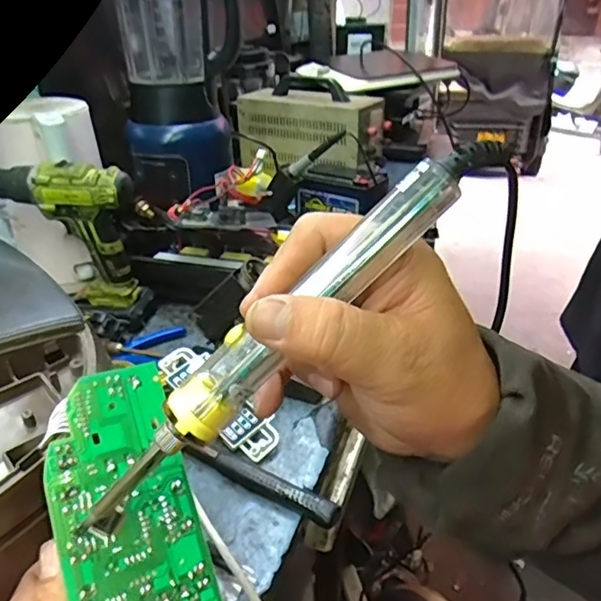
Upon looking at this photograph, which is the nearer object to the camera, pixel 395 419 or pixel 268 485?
pixel 395 419

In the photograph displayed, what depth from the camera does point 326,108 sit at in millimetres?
1123

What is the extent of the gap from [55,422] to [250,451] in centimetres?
29.8

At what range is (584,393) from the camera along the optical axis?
10.71 inches

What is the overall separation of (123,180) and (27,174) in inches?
4.87

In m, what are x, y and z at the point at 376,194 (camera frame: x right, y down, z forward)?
(0.133, -0.187, 0.984)

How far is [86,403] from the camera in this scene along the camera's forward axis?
275 mm

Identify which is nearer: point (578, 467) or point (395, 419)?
point (395, 419)

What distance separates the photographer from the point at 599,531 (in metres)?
0.27

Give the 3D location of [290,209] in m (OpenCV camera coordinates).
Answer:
(-0.018, -0.175, 1.078)

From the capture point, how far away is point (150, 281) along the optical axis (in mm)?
809

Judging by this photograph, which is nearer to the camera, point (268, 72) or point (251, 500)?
point (251, 500)

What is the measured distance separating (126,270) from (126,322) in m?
0.07

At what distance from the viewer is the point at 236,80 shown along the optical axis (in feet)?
4.37

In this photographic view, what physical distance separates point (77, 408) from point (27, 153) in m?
0.58

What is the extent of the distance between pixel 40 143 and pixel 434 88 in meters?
1.17

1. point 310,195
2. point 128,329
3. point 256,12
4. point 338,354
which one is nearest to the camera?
point 338,354

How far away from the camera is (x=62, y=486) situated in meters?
0.26

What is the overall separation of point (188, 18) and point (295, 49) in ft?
3.85

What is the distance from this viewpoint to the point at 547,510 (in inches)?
10.08

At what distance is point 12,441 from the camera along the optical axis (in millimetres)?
281

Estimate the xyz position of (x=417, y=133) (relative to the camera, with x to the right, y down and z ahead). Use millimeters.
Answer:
(333, -474, 1593)

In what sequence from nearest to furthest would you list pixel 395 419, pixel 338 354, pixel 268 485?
pixel 338 354, pixel 395 419, pixel 268 485
